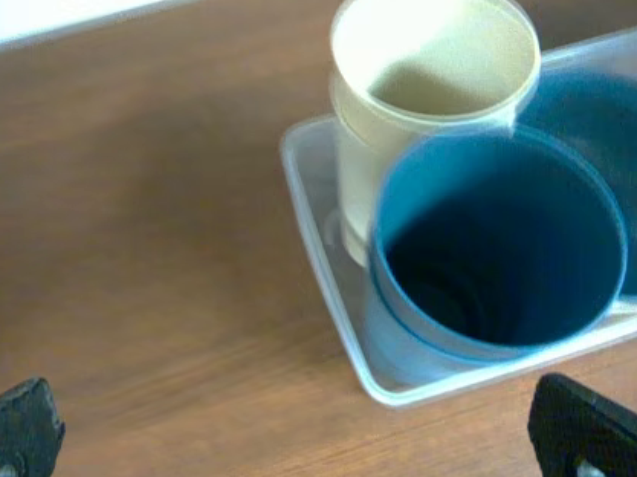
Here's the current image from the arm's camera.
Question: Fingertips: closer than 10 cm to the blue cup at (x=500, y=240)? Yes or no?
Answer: no

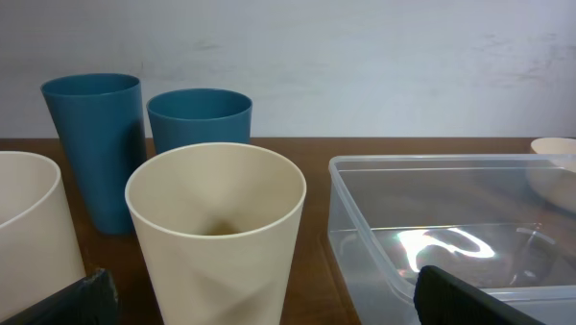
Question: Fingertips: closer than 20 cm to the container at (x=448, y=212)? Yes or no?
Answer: no

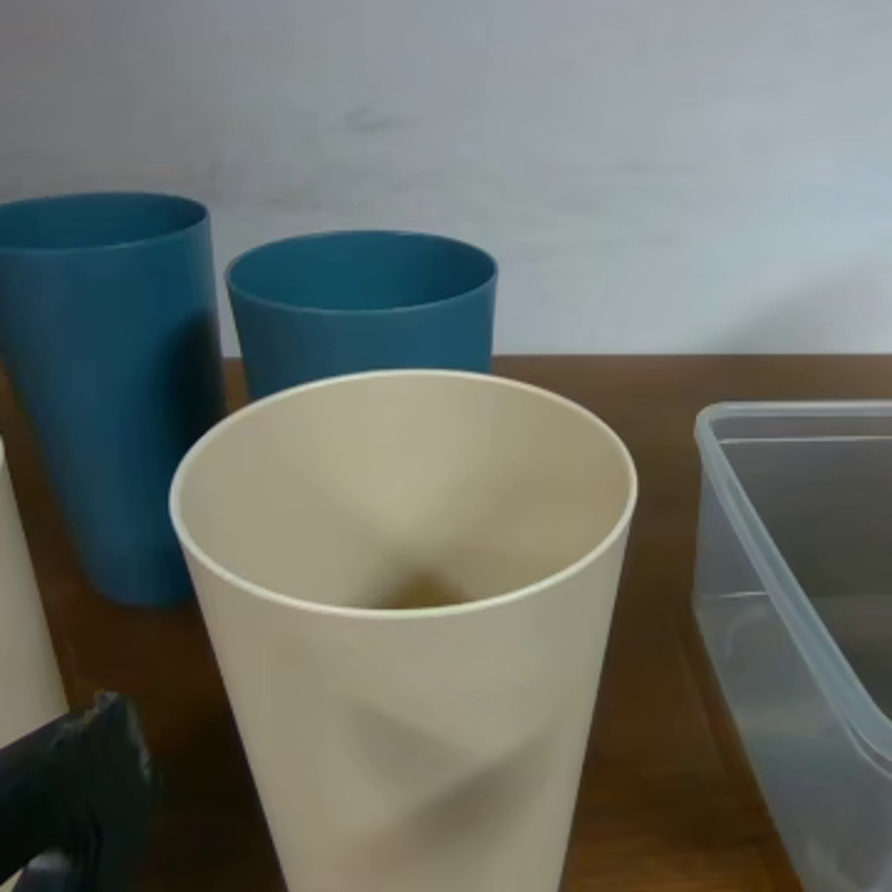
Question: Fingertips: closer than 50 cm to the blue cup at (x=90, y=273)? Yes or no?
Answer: yes

